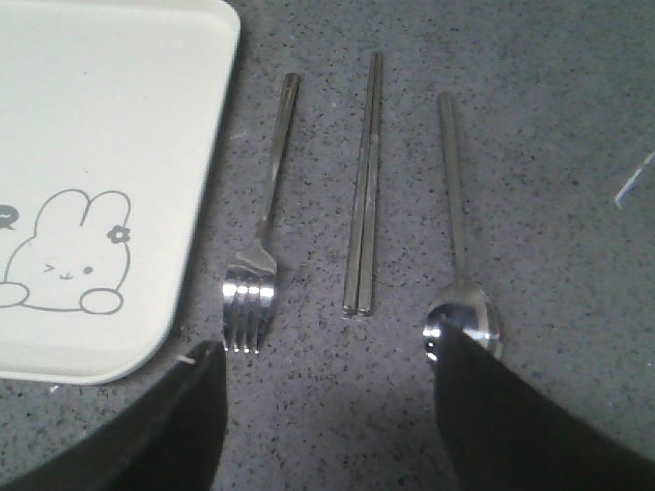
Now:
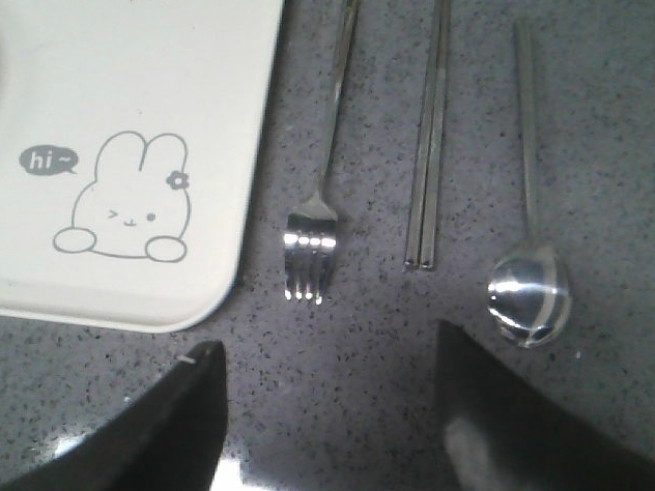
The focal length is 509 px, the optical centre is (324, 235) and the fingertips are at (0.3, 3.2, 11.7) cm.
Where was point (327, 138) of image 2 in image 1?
[269, 194]
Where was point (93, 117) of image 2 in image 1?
[38, 177]
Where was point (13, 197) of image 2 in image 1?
out of view
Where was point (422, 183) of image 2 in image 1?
[359, 234]
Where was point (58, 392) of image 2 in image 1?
out of view
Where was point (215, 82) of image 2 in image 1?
[162, 145]
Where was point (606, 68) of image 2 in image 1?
[521, 135]
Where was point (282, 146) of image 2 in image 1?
[225, 202]
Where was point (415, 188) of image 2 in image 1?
[352, 238]
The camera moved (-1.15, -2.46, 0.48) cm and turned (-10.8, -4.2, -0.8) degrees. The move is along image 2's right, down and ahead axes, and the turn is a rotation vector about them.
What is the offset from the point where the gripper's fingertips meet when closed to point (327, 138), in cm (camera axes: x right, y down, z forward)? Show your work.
In image 1: (269, 194)
Lens distortion: small
Without the rotation = (269, 194) rotated by (10.8, 4.2, 0.8) degrees = (307, 95)
Disparity in y = 95 - 138 = -43 px
Pixels from centre = 95 - 235 = -140 px
Depth = (focal length * move down - pixels from centre * move ahead) / disparity = (509 * (-2.46) - (-140) * 0.48) / (-43) = (-1252.14 - (-67.2)) / (-43) = -1184.94 / (-43) = 27.6 cm
Right of the camera = (x - centre x) * depth / focal length = (327 - 324) * 27.6 / 509 = 0.2 cm
Down from the camera = (y - centre y) * depth / focal length = (138 - 235) * 27.6 / 509 = -5.3 cm
Offset = (right, down, depth) - fingertips = (0.2, -5.3, 27.6) - (0.3, 3.2, 11.7) = (-0.1, -8.5, 15.9) cm
Between the fingers? no
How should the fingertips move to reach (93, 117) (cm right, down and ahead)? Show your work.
In image 1: (38, 177)
Lens distortion: small
Without the rotation = (38, 177) rotated by (10.8, 4.2, 0.8) degrees = (77, 77)
Disparity in y = 77 - 117 = -40 px
Pixels from centre = 77 - 235 = -158 px
Depth = (focal length * move down - pixels from centre * move ahead) / disparity = (509 * (-2.46) - (-158) * 0.48) / (-40) = (-1252.14 - (-75.84)) / (-40) = -1176.3 / (-40) = 29.4 cm
Right of the camera ≈ -13.2 cm
Down from the camera ≈ -6.7 cm
Offset = (right, down, depth) - fingertips = (-13.2, -6.7, 29.4) - (0.3, 3.2, 11.7) = (-13.5, -9.9, 17.7) cm
Between the fingers? no
